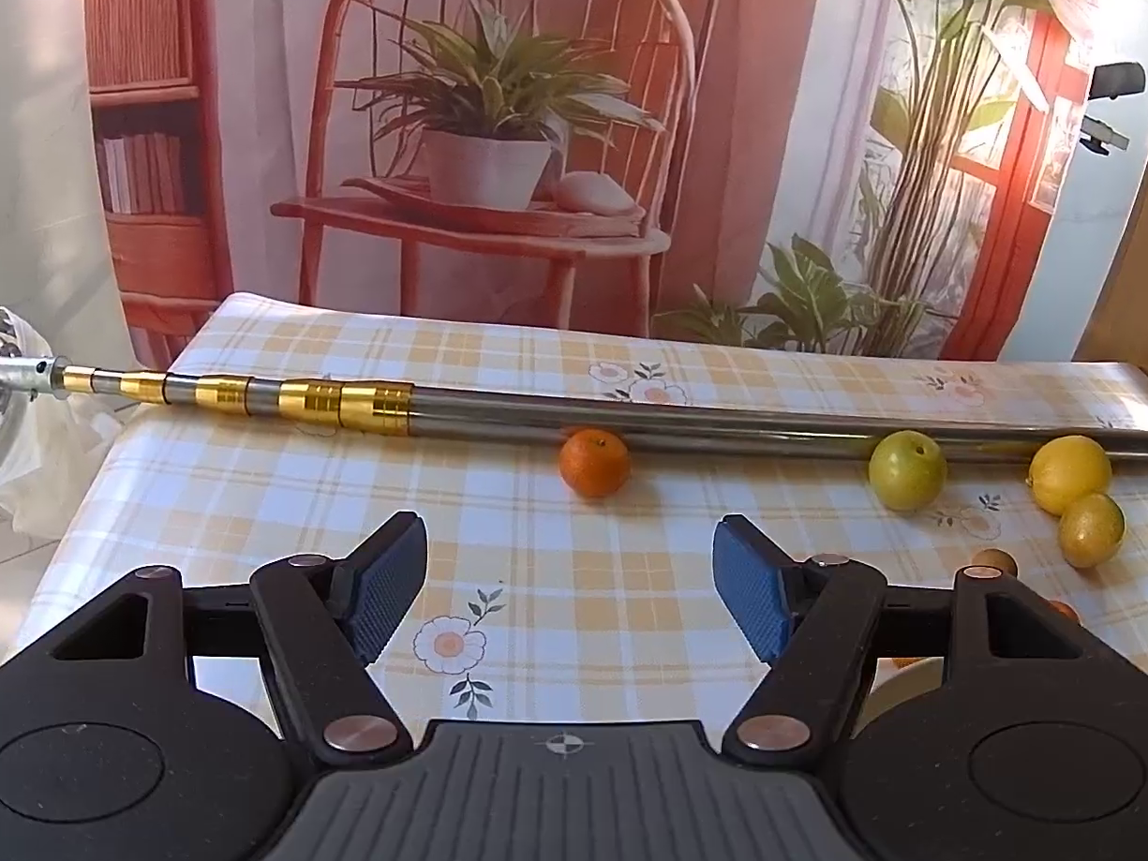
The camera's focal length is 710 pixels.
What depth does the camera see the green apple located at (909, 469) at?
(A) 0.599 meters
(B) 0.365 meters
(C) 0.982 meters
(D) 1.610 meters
B
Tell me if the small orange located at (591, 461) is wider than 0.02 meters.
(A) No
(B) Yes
B
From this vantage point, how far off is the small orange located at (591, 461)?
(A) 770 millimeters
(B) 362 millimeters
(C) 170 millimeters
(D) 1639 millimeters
B
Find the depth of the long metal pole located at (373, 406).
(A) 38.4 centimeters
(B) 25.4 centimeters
A
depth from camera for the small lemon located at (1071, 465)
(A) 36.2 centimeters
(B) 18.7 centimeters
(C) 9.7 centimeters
A
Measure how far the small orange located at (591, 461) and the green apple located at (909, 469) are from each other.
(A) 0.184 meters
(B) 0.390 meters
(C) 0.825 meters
A
